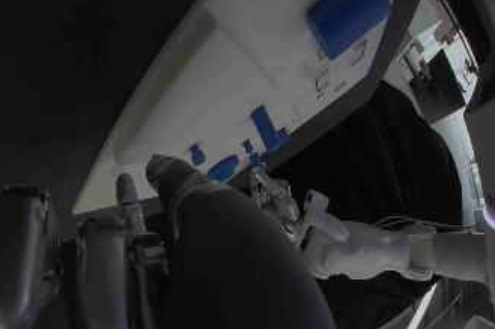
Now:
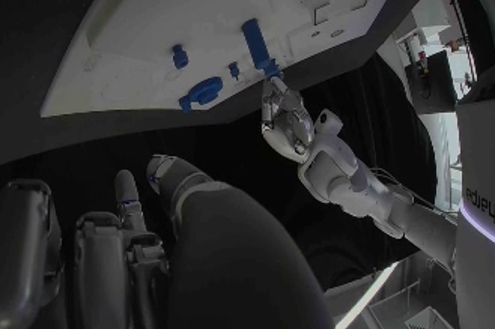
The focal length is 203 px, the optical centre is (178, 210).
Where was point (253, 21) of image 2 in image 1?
[260, 108]
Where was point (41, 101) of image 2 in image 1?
[73, 201]
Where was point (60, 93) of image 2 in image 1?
[91, 194]
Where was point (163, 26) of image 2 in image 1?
[180, 134]
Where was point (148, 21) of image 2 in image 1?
[166, 134]
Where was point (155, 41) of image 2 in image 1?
[174, 147]
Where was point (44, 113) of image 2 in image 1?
[76, 211]
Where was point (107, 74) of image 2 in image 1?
[132, 175]
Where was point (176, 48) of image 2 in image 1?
[193, 148]
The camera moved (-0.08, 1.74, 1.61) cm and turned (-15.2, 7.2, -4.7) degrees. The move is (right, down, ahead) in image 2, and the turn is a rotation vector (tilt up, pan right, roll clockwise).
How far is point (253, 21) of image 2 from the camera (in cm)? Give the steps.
In image 1: (260, 108)
Lens distortion: too large to triangulate
Depth ≈ 14.6 cm
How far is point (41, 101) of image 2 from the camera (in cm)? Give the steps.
In image 1: (73, 201)
Lens distortion: too large to triangulate
Depth ≈ 16.2 cm
